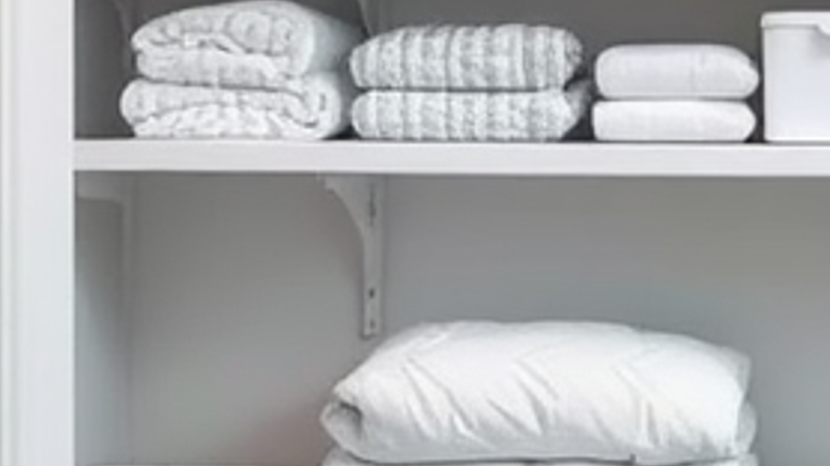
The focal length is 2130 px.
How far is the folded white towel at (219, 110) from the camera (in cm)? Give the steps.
Edge pixels: (119, 109), (346, 109)
True size ≈ 24.9 cm
Size in the image = 346 - 119 = 227 px
Depth = focal length × true size / size in the image = 2130 × 24.9 / 227 = 233.6 cm
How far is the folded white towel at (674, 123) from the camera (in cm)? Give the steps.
Edge pixels: (589, 121), (757, 123)
True size ≈ 18.2 cm
Size in the image = √((757 - 589)² + (123 - 121)²) = 168 px
Depth = focal length × true size / size in the image = 2130 × 18.2 / 168 = 230.8 cm
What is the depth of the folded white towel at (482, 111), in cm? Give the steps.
Edge pixels: (350, 119), (586, 114)
True size ≈ 25.8 cm
Size in the image = √((586 - 350)² + (119 - 114)²) = 236 px
Depth = focal length × true size / size in the image = 2130 × 25.8 / 236 = 232.9 cm
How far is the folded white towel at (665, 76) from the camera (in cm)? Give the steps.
Edge pixels: (592, 73), (758, 74)
True size ≈ 18.1 cm
Size in the image = √((758 - 592)² + (74 - 73)²) = 166 px
Depth = focal length × true size / size in the image = 2130 × 18.1 / 166 = 232.2 cm
